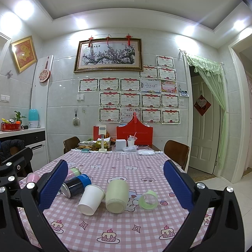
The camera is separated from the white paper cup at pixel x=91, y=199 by 11.4 inches.
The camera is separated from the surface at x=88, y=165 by 26.7 inches.
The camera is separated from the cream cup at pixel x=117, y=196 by 11.9 inches.
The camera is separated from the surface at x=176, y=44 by 59.0 inches.
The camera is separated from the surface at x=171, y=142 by 46.5 inches.
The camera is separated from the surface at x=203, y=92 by 78.5 inches.
